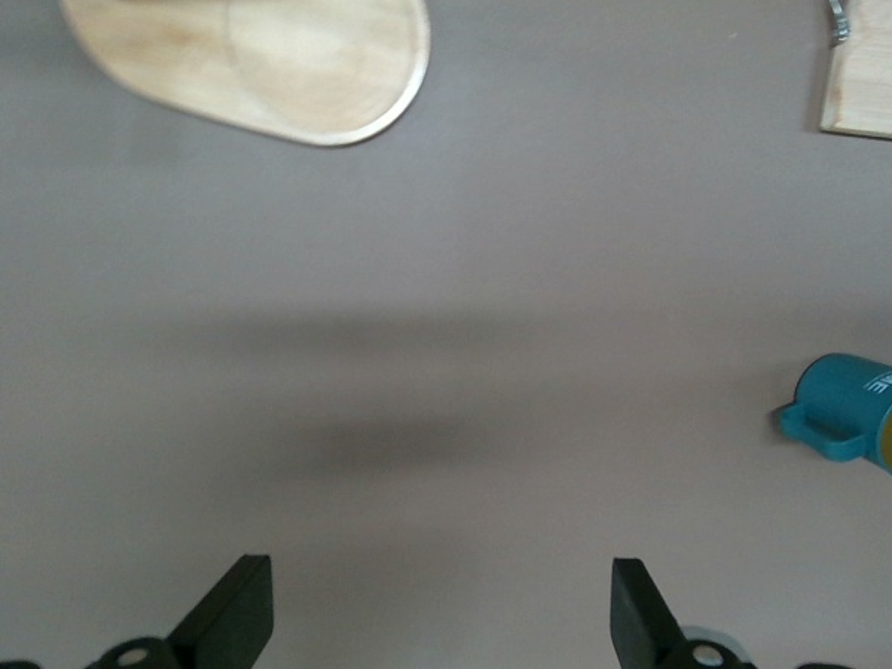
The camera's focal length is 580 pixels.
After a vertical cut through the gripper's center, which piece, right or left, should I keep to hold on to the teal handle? Right
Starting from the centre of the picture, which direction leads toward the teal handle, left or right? Right
